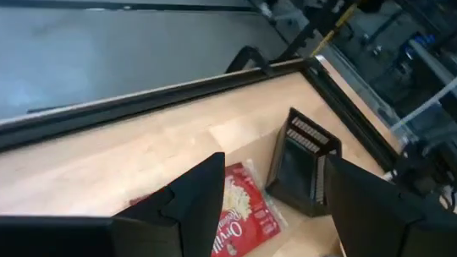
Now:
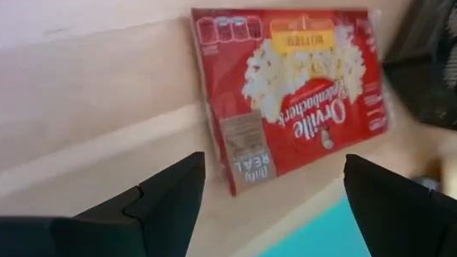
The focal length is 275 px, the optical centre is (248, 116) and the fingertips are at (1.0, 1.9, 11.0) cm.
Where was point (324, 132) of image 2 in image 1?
[228, 245]
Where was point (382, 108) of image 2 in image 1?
[271, 217]
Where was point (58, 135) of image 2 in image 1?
out of view
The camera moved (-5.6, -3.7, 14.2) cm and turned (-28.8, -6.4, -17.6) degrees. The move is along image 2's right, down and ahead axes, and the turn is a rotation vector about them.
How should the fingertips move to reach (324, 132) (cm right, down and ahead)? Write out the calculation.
Same point in image 1: (228, 245)
Lens distortion: small
With the camera's turn undone = (228, 245) rotated by (28.8, 6.4, 17.6) degrees = (245, 94)
Parallax in x = 245 - 324 = -79 px
Pixels from centre = 245 - 248 = -3 px
Depth = (focal length · move right - pixels from centre · move ahead) / parallax = (275 · (-5.6) - (-3) · 14.2) / (-79) = (-1540 - (-42.6)) / (-79) = -1497.4 / (-79) = 19.0 cm
Right of the camera = (x - centre x) · depth / focal length = (324 - 248) · 19.0 / 275 = 5.3 cm
Down from the camera = (y - centre y) · depth / focal length = (132 - 116) · 19.0 / 275 = 1.1 cm
Offset = (right, down, depth) - fingertips = (5.3, 1.1, 19.0) - (1.0, 1.9, 11.0) = (4.3, -0.8, 8.0) cm
Between the fingers? no
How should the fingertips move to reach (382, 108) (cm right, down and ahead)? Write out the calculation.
Same point in image 1: (271, 217)
Lens distortion: small
With the camera's turn undone = (271, 217) rotated by (28.8, 6.4, 17.6) degrees = (291, 83)
Parallax in x = 291 - 382 = -91 px
Pixels from centre = 291 - 248 = 43 px
Depth = (focal length · move right - pixels from centre · move ahead) / parallax = (275 · (-5.6) - 43 · 14.2) / (-91) = (-1540 - 610.6) / (-91) = -2150.6 / (-91) = 23.6 cm
Right of the camera ≈ 11.7 cm
Down from the camera ≈ -0.7 cm
Offset = (right, down, depth) - fingertips = (11.7, -0.7, 23.6) - (1.0, 1.9, 11.0) = (10.7, -2.6, 12.6) cm
Between the fingers? no
